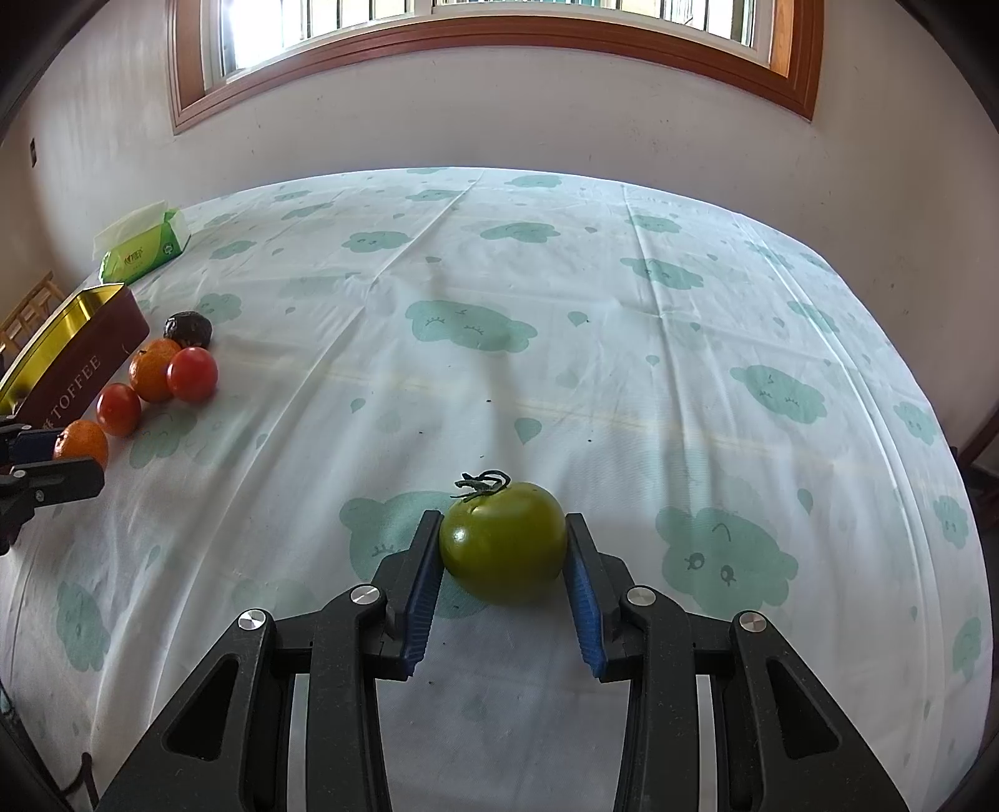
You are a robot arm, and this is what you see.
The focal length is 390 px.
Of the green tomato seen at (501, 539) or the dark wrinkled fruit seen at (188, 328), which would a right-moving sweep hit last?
the green tomato
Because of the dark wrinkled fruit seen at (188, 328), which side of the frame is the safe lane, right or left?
right
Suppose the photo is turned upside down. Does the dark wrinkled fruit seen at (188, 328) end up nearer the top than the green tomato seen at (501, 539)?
no
